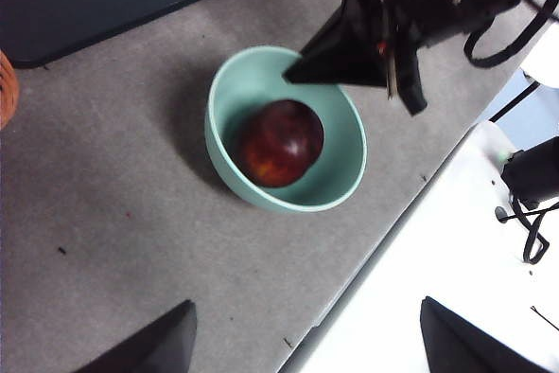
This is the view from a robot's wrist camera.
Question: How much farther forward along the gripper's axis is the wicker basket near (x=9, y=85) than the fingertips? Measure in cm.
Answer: about 11.3 cm

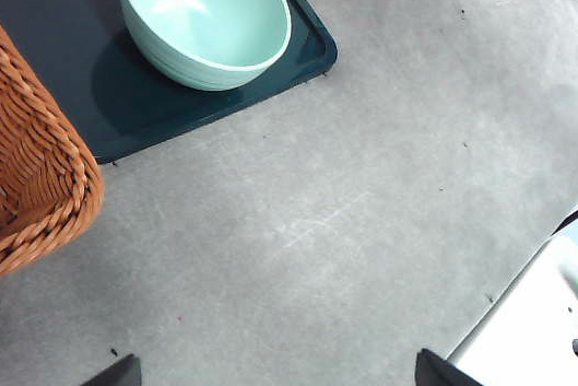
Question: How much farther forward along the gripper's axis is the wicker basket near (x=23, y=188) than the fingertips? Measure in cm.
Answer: about 15.9 cm

